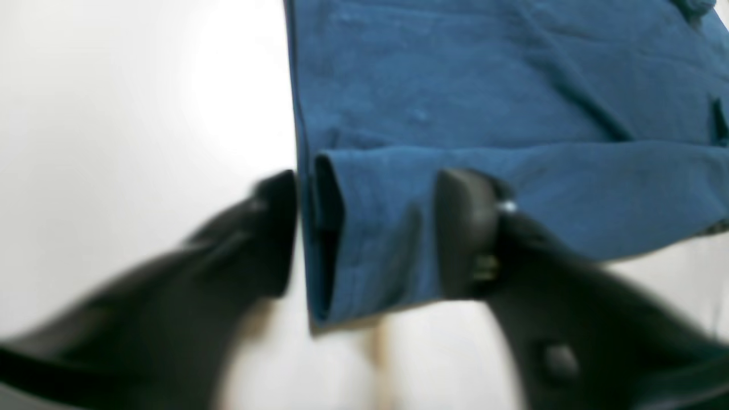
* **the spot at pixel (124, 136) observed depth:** 135 mm.
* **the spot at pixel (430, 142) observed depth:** 179 mm.
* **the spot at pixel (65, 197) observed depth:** 126 mm.
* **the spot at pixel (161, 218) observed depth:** 137 mm.
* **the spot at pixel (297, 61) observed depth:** 163 mm.
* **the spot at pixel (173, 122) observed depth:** 142 mm.
